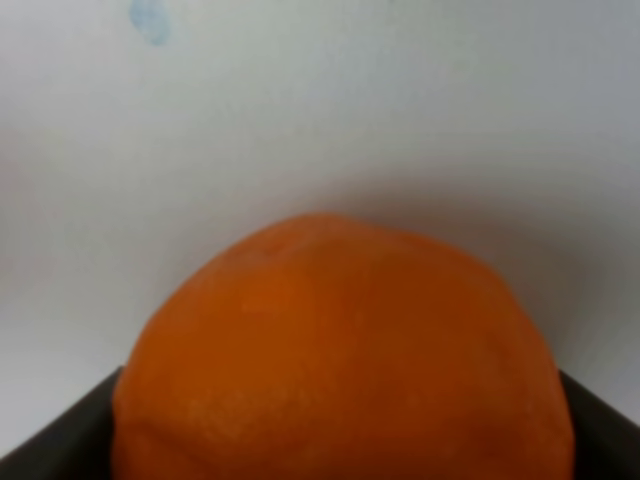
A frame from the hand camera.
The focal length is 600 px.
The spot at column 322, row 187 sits 11.1 cm from the camera.
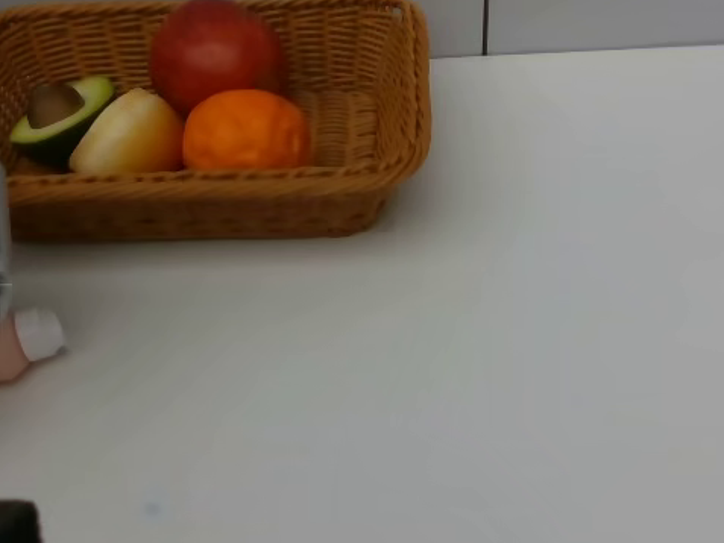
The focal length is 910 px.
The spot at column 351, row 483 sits 41.4 cm from the camera.
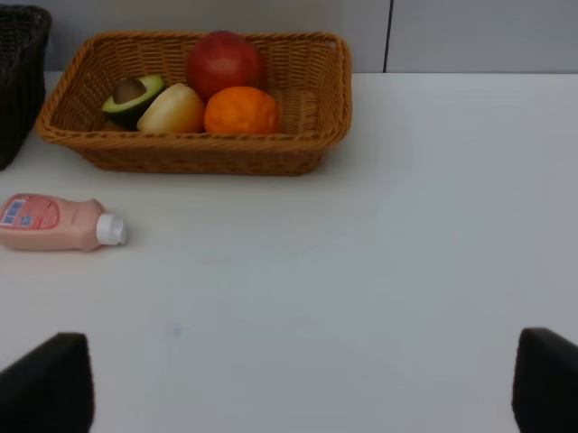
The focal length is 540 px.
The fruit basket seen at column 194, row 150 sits 49.0 cm from the camera.
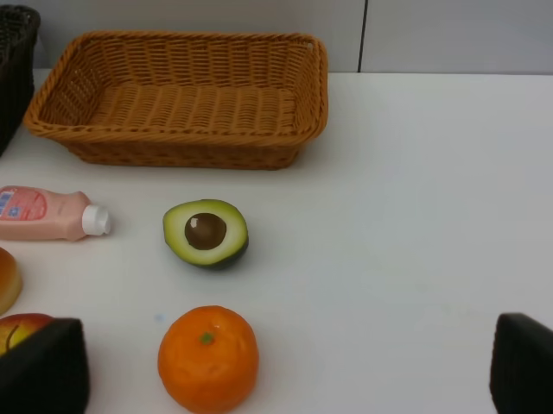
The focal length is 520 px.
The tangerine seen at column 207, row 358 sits 35.0 cm from the camera.
